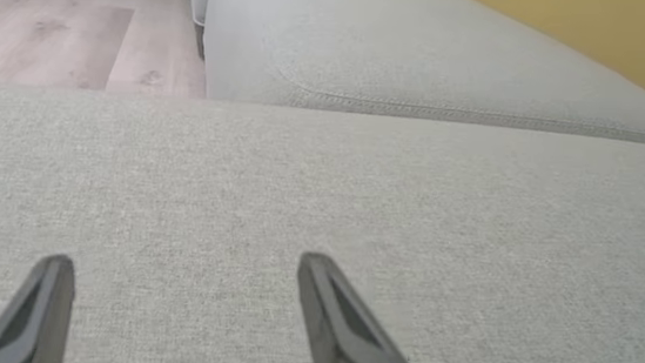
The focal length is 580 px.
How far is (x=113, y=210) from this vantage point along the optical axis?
0.263 m

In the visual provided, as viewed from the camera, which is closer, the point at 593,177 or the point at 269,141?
the point at 269,141

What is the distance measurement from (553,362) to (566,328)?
2.5cm

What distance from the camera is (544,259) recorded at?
309 millimetres

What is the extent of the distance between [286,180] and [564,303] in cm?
14.5

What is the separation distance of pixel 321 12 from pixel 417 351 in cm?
74.9

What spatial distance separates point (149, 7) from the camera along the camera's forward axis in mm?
2371

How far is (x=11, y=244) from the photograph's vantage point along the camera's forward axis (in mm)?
224

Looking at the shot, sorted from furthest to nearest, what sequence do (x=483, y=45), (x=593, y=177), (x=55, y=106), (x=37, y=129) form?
(x=483, y=45), (x=593, y=177), (x=55, y=106), (x=37, y=129)

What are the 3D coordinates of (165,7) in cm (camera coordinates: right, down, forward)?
(-66.1, -74.2, 241.7)

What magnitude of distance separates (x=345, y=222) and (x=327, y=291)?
20.3cm

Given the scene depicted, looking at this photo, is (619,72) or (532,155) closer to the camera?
(532,155)

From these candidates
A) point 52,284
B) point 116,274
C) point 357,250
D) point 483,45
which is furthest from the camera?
point 483,45

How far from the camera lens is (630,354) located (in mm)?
260

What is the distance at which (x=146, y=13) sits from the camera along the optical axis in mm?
2252

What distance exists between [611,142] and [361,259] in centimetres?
35.7

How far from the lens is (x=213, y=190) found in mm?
299

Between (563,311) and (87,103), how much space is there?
0.315 meters

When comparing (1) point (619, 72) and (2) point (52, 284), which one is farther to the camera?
(1) point (619, 72)

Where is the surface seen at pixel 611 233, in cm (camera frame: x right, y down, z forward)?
(15.3, 2.9, 35.1)

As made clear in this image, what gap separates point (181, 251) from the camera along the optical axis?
0.810 feet

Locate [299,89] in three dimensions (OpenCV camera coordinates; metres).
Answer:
(-0.028, -0.104, 0.678)

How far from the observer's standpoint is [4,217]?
23.9 centimetres
